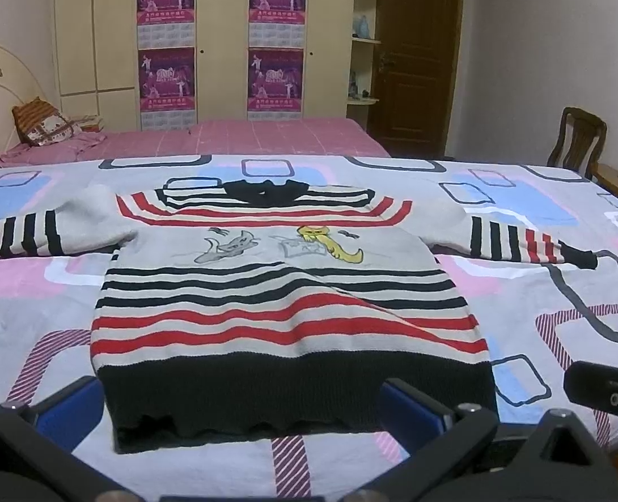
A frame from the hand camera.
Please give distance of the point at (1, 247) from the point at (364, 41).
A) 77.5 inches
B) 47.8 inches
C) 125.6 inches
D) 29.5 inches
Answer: C)
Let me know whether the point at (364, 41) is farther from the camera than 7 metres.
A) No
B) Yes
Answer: A)
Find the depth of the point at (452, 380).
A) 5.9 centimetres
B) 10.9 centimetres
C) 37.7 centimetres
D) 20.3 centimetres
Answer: C)
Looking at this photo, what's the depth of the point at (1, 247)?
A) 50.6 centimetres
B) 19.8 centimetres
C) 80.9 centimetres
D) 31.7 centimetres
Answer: A)
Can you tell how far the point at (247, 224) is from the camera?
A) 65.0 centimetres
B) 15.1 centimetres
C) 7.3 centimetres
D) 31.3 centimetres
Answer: A)
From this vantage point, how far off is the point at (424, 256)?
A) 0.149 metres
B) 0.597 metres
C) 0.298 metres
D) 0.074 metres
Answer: B)
